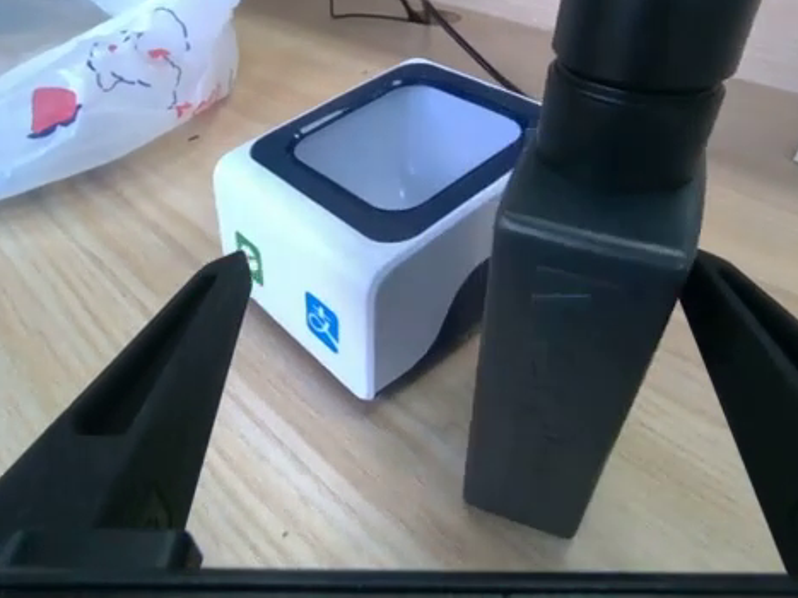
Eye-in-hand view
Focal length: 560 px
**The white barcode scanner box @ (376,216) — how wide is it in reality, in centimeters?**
11.6cm

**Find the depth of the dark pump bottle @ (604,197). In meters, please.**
0.099m

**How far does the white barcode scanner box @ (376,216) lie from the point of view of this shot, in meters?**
0.171m

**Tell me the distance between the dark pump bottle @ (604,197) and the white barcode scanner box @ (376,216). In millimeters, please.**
86mm

